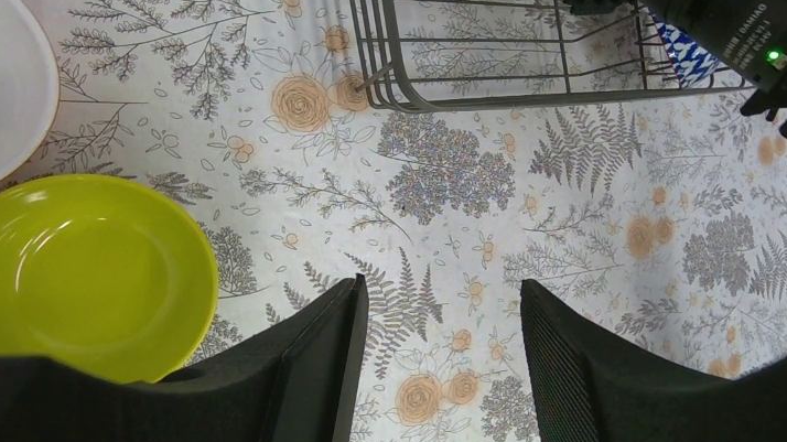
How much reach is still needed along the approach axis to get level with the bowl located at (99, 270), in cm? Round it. About 7 centimeters, forward only.
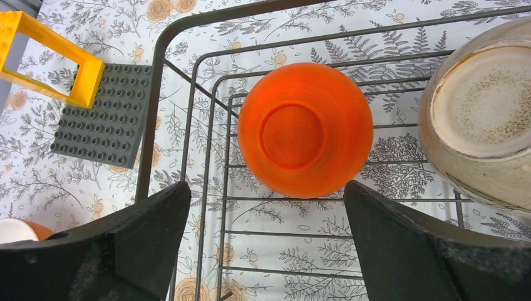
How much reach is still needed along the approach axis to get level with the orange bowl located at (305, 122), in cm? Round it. About 5 centimeters, forward only.
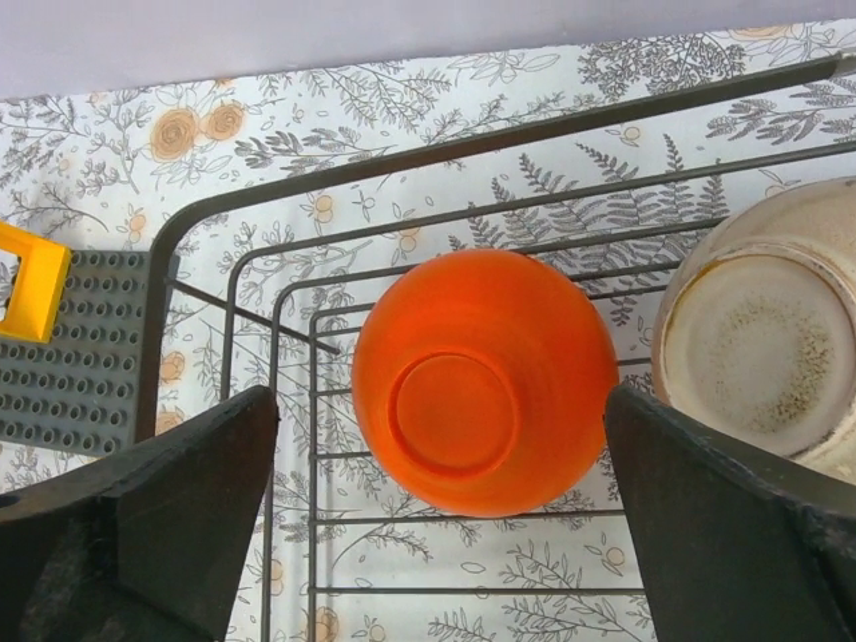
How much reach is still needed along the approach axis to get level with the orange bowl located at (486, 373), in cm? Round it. About 3 centimeters, forward only.
